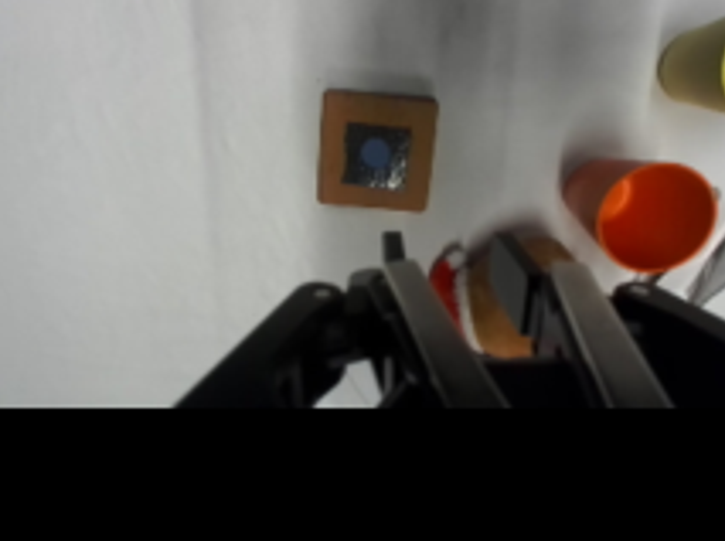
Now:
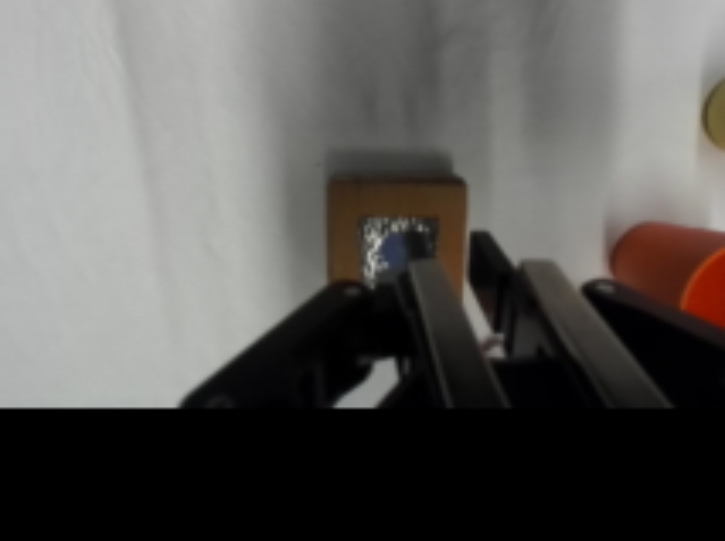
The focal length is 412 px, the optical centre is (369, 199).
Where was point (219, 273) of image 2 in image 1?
[233, 166]
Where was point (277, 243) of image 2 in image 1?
[281, 145]
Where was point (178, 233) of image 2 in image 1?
[202, 129]
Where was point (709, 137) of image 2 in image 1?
[662, 87]
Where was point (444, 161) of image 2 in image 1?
[424, 85]
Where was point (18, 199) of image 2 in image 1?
[78, 89]
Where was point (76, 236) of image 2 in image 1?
[122, 124]
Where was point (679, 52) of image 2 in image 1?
[643, 6]
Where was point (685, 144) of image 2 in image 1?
[640, 90]
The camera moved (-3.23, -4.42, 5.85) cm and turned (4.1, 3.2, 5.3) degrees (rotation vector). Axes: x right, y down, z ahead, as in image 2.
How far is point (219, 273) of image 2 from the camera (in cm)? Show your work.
Match in image 1: (233, 166)
Lens distortion: small
Without the rotation = (233, 166) rotated by (-4.1, -3.2, -5.3) degrees = (206, 209)
Disparity in y = 209 - 273 = -64 px
Pixels from centre = 209 - 199 = 10 px
Depth = (focal length * move down - pixels from centre * move ahead) / disparity = (412 * (-4.42) - 10 * 5.85) / (-64) = (-1821.04 - 58.5) / (-64) = -1879.54 / (-64) = 29.4 cm
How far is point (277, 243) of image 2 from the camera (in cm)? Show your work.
Match in image 1: (281, 145)
Lens distortion: small
Without the rotation = (281, 145) rotated by (-4.1, -3.2, -5.3) degrees = (254, 184)
Disparity in y = 184 - 243 = -59 px
Pixels from centre = 184 - 199 = -15 px
Depth = (focal length * move down - pixels from centre * move ahead) / disparity = (412 * (-4.42) - (-15) * 5.85) / (-59) = (-1821.04 - (-87.75)) / (-59) = -1733.29 / (-59) = 29.4 cm
